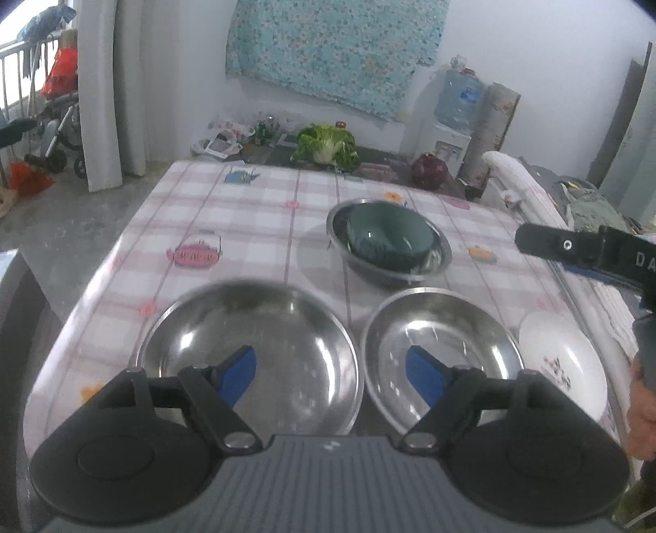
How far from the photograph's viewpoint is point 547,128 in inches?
68.80

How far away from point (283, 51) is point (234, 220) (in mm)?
1842

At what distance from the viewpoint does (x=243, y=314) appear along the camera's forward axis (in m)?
0.294

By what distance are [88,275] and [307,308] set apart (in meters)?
1.058

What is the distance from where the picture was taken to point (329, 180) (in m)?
0.569

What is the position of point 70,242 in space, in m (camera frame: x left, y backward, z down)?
(1.132, -0.961, -0.163)

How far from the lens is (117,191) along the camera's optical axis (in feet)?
4.122

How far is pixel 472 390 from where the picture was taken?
7.9 centimetres

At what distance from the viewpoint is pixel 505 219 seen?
24.50 inches

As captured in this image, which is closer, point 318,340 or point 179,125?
point 318,340

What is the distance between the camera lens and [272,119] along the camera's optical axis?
183.4cm

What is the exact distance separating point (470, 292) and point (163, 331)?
39.1 centimetres

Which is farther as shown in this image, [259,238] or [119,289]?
[259,238]

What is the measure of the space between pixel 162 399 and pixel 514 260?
584mm

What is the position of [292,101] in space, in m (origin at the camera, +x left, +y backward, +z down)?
(0.273, -1.861, -1.246)

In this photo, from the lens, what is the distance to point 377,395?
9.53 inches

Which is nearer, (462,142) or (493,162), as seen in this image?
(493,162)
